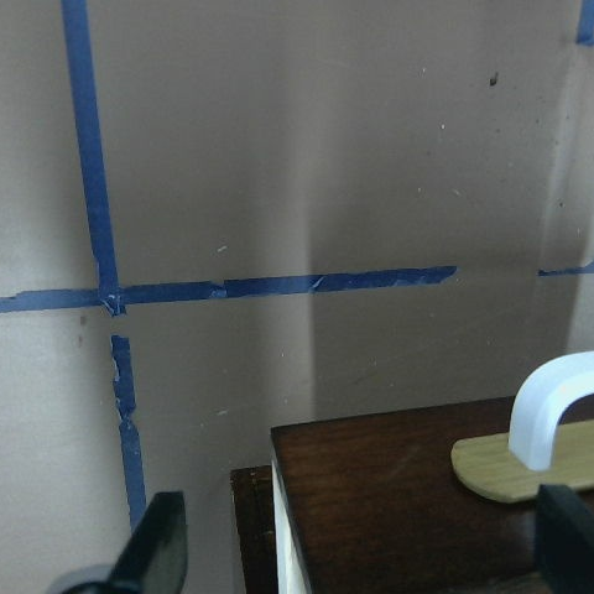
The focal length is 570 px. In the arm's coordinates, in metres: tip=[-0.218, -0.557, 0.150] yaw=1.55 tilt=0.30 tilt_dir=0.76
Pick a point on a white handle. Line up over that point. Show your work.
White handle: pixel (571, 378)
Going straight down, the gripper lands at: (271, 314)
Error right in the picture ≈ 0.087 m
Error up in the picture ≈ 0.013 m (as if seen from straight overhead; perspective puts the point's pixel below the landing spot)
Picture right, in the arm's axes = (cos(yaw), sin(yaw)) = (cos(1.55), sin(1.55)) = (0.021, 1.000)
Picture up, in the arm's axes = (-sin(yaw), cos(yaw)) = (-1.000, 0.021)
Move = error right × picture right + error up × picture up = 0.087 × (0.021, 1.000) + 0.013 × (-1.000, 0.021) = (-0.011, 0.087) m
New position = tip + move = (-0.218, -0.557) + (-0.011, 0.087) = (-0.229, -0.470) m
Distance to move = √((-0.011)² + 0.087²) = 0.088 m
Lined up to begin with (within 0.02 m)? 0.088 ≥ 0.02, so no
